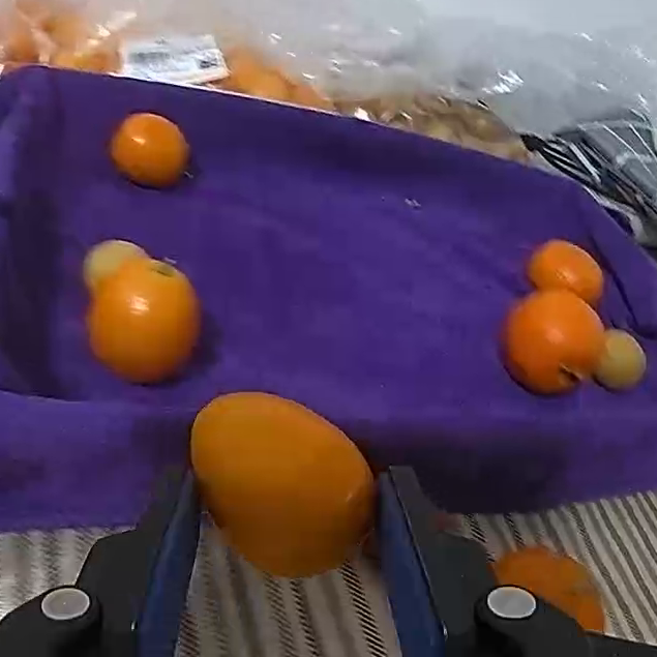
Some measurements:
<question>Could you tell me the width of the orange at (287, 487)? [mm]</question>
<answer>40 mm.</answer>
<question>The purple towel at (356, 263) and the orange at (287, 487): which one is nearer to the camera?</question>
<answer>The orange.</answer>
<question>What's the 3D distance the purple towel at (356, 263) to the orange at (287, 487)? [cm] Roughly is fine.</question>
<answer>18 cm.</answer>
